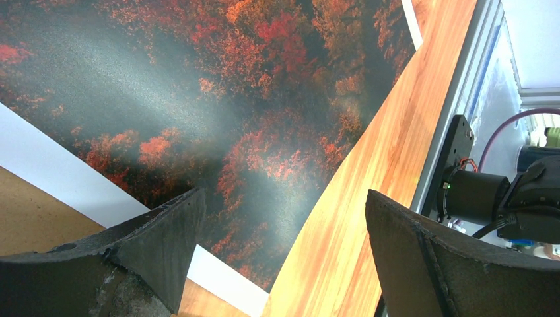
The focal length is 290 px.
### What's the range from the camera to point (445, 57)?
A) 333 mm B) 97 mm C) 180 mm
A)

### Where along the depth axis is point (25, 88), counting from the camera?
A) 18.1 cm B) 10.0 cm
B)

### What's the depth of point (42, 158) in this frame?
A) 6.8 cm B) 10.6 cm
B)

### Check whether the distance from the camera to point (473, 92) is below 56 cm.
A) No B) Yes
B)

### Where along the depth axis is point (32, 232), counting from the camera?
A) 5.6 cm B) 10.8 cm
B)

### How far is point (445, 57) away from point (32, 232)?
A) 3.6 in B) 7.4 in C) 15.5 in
C)

